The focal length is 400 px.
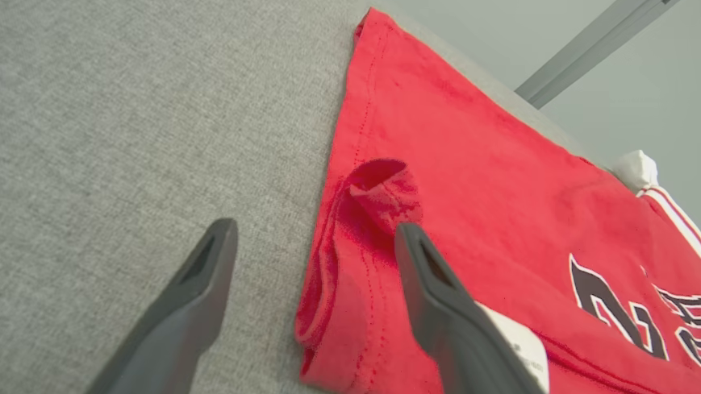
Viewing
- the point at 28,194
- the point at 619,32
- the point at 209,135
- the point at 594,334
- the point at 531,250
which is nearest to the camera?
the point at 28,194

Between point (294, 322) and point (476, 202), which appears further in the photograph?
point (476, 202)

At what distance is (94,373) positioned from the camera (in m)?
0.087

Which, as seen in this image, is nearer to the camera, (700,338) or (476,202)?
(476,202)

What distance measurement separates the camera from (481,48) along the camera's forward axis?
63.3 centimetres

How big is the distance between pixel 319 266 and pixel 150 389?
7.5 centimetres

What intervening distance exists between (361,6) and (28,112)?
216 millimetres

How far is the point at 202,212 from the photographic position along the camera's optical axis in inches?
4.84

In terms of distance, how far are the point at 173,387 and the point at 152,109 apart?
0.102 metres

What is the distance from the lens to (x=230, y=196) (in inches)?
5.17

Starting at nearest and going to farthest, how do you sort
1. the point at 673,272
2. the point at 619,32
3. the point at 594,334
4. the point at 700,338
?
the point at 594,334, the point at 700,338, the point at 673,272, the point at 619,32

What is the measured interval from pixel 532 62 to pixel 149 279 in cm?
66.4

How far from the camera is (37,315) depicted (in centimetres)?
8.6

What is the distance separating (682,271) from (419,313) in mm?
306

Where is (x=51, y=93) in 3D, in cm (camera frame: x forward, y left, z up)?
(11.6, 9.6, 3.4)

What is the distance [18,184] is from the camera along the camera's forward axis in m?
0.098

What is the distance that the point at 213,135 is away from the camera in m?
0.141

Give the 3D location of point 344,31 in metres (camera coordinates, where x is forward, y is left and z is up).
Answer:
(0.232, 0.004, 0.096)

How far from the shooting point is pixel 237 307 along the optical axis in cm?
11.4

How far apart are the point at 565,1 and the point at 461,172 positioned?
502mm

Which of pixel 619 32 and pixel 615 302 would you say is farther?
pixel 619 32

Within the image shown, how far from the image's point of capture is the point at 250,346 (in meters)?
0.111

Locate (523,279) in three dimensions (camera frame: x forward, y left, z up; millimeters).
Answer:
(174, -73, -35)
